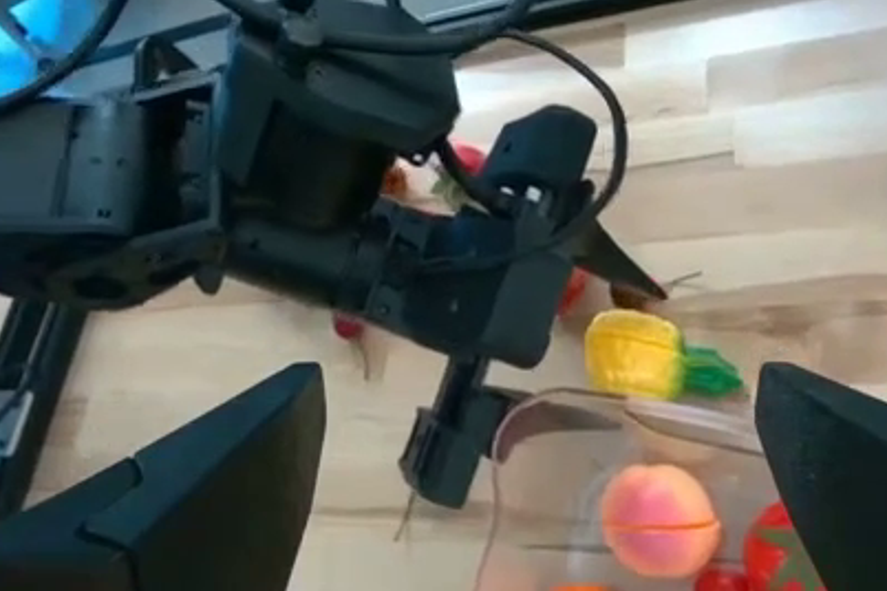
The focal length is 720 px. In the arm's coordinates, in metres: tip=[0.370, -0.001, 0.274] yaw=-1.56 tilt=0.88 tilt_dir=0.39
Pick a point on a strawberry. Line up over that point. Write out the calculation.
Strawberry: at (720, 589)
Going straight down, the gripper lands at: (750, 531)
Offset right in the image ~ -0.018 m
Offset up in the image ~ -0.023 m
Image right, in the arm's axes = (cos(yaw), sin(yaw)) = (cos(-1.56), sin(-1.56)) = (0.011, -1.000)
Image up, in the arm's axes = (-sin(yaw), cos(yaw)) = (1.000, 0.011)
Move = offset right * image right + offset up * image up = -0.018 * (0.011, -1.000) + (-0.023) * (1.000, 0.011) = (-0.023, 0.018) m
Target = tip + move = (0.370, -0.001) + (-0.023, 0.018) = (0.347, 0.017) m
Distance to move = sqrt((-0.023)**2 + 0.018**2) = 0.029 m
Lined up before the move (within 0.02 m)? 0.029 >= 0.02, so no
